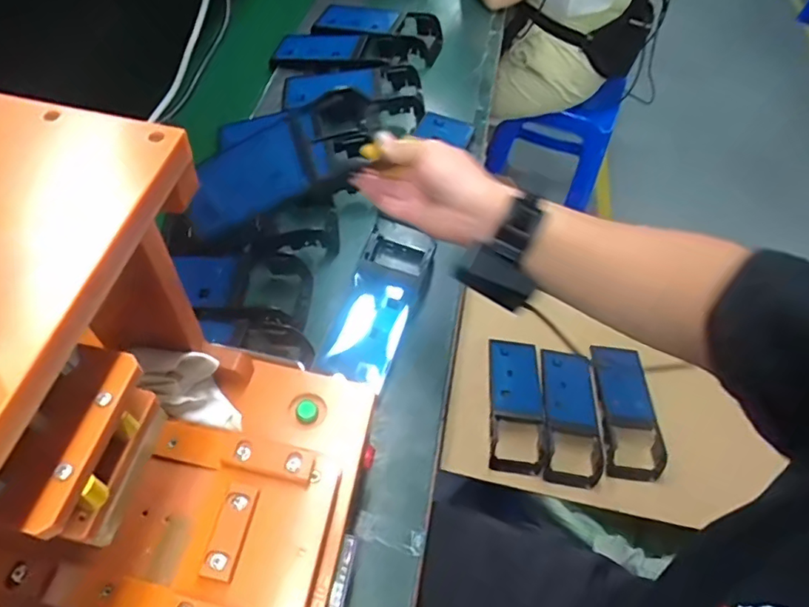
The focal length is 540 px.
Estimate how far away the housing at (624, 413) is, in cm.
82.6
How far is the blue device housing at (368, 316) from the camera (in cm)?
59.8
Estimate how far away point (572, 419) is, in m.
0.80
